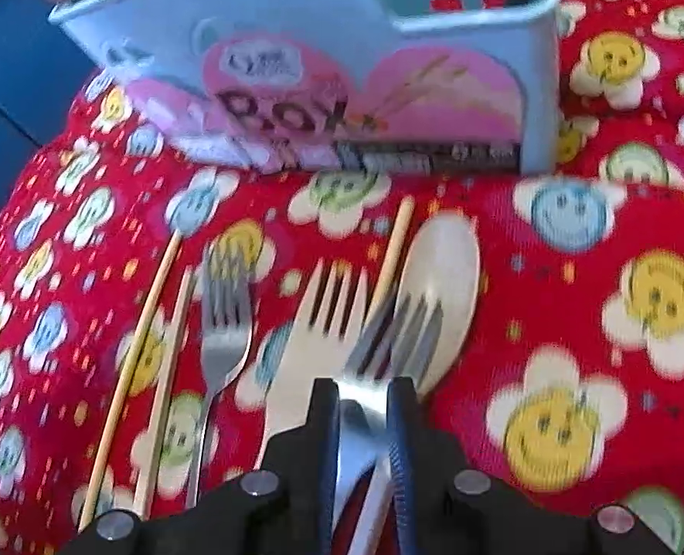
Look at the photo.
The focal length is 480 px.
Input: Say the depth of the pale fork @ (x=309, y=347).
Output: 16.0 cm
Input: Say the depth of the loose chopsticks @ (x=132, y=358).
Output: 18.8 cm
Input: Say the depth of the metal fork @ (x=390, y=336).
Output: 14.9 cm
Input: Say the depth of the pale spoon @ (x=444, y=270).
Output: 15.3 cm
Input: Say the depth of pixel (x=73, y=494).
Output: 17.3 cm
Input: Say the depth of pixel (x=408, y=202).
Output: 17.1 cm
